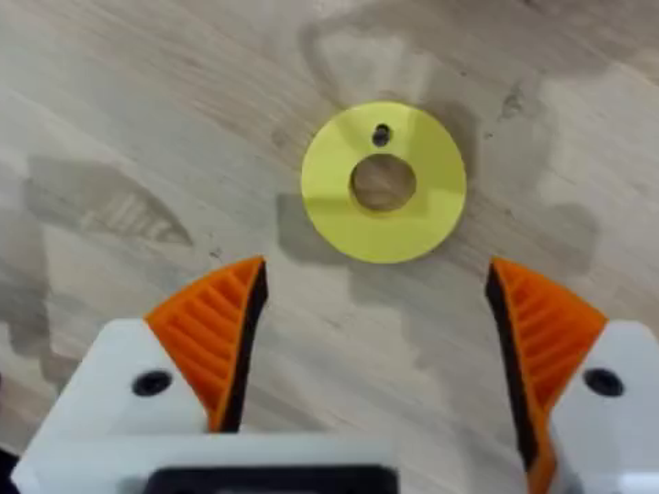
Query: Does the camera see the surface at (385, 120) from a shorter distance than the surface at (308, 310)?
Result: yes
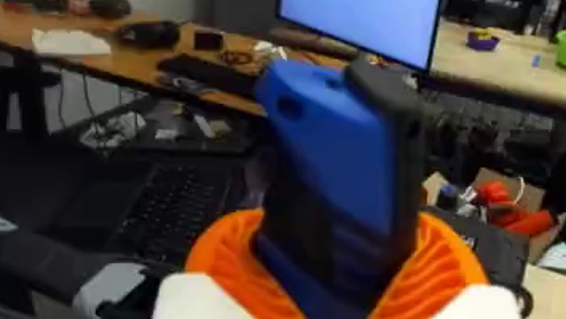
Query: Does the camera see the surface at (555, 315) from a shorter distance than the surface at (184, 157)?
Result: yes
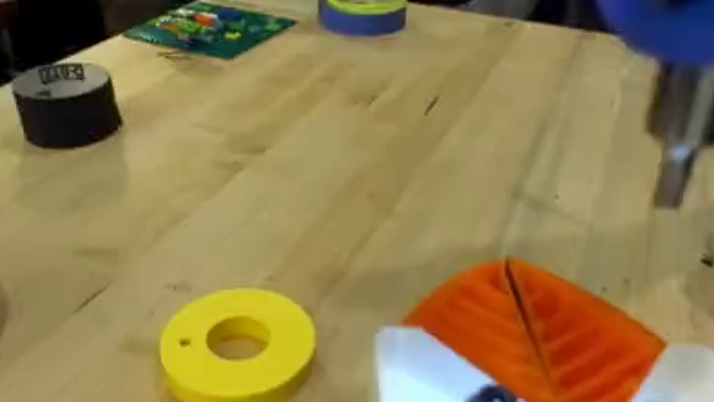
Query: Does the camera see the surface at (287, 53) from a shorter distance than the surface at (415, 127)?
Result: no
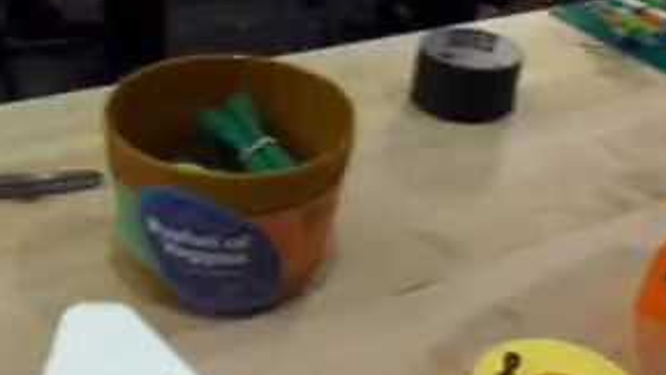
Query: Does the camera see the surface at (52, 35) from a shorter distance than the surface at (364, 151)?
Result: no
